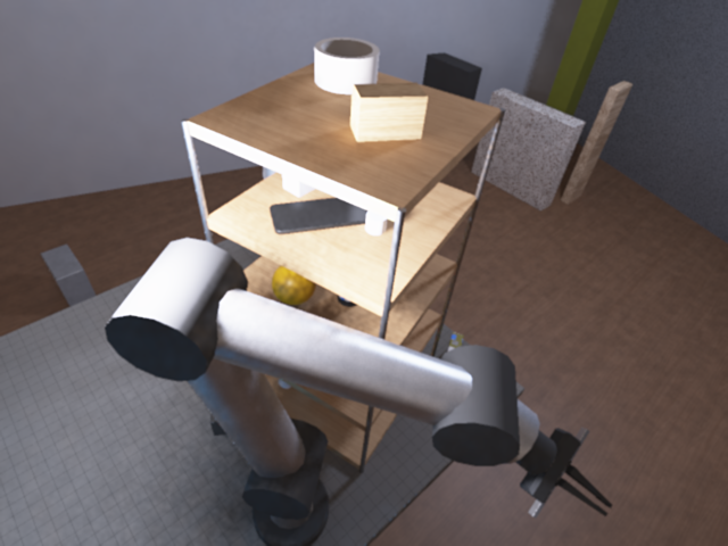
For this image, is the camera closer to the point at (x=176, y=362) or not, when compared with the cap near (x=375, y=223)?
Yes
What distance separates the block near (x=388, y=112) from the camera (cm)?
55.9 cm
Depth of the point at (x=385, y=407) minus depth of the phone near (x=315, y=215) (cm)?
-16.3 cm
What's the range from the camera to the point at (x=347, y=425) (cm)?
96.2 cm
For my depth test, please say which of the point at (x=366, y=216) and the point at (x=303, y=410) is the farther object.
The point at (x=303, y=410)
